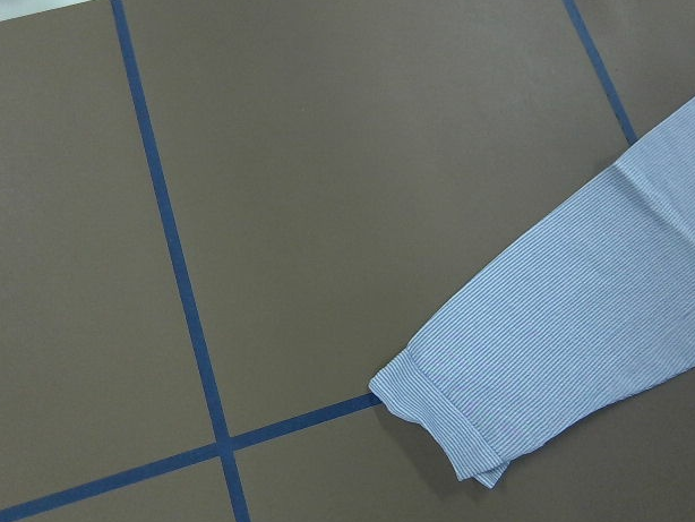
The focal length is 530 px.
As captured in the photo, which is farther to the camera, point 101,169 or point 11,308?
point 101,169

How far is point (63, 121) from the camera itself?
17.11 inches

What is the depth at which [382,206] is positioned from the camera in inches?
17.07

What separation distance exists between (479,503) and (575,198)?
25.6 centimetres

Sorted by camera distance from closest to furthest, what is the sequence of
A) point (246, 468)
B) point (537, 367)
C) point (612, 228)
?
1. point (246, 468)
2. point (537, 367)
3. point (612, 228)

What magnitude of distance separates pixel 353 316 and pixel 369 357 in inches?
1.33

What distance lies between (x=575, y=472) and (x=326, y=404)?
19.3 centimetres

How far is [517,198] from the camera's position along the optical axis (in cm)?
44.3

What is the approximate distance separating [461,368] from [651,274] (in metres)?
0.179

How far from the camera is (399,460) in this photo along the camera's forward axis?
1.274 ft

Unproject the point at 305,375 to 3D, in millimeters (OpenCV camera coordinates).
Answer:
(-32, 87, 398)

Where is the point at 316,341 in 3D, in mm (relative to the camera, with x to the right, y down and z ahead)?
(-24, 62, 405)

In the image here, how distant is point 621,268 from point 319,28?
329mm

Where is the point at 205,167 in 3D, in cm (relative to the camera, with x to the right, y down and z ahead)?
(-11.7, -7.7, 43.3)

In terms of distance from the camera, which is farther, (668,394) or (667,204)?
(667,204)

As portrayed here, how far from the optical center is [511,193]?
443 millimetres

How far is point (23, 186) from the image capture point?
420mm

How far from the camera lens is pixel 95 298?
402 mm

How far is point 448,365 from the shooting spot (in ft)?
1.319

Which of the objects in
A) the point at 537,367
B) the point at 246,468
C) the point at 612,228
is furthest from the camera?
the point at 612,228

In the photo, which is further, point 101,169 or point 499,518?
point 101,169

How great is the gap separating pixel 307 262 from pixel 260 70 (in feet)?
0.572

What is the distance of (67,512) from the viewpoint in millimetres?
366
